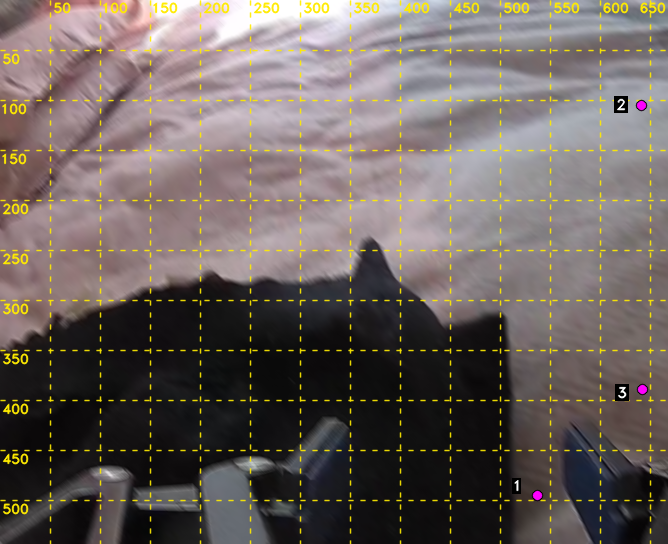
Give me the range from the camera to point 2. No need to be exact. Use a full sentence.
From the lens, point 2 is about 14 inches away.

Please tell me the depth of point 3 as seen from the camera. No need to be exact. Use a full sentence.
The image puts point 3 at a depth of 8 inches.

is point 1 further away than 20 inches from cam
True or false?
false

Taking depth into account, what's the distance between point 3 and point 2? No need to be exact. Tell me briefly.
Straight-line distance, point 3 to point 2: 9 inches.

